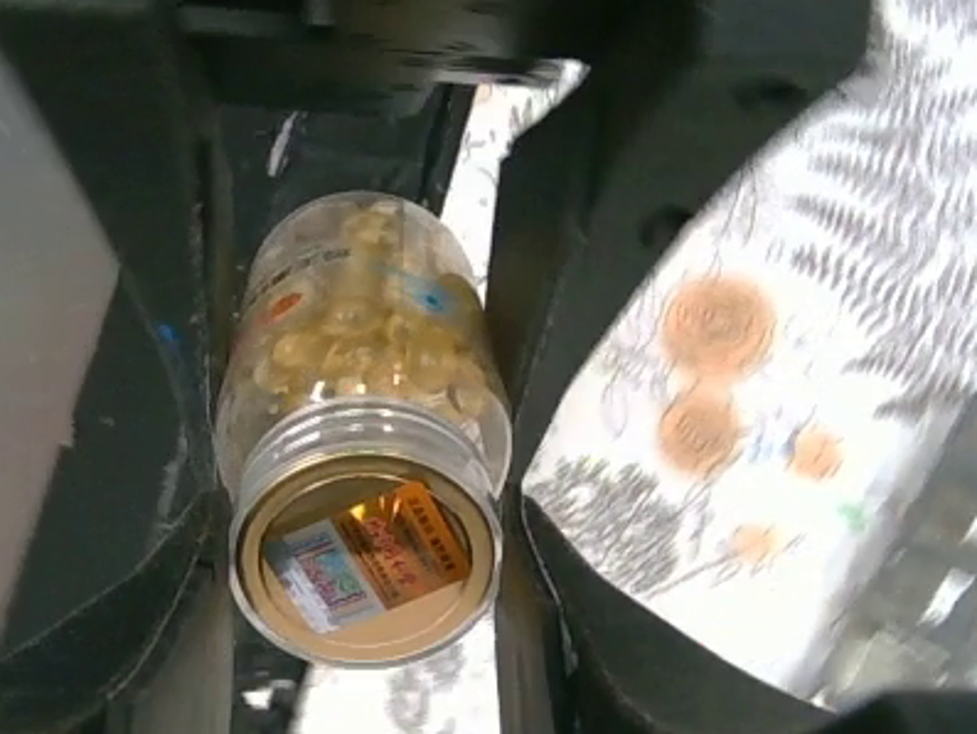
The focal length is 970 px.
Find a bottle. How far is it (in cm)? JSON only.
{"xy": [365, 410], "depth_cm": 14.0}
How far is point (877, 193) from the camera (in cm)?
35.4
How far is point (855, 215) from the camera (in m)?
0.35
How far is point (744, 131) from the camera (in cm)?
12.3
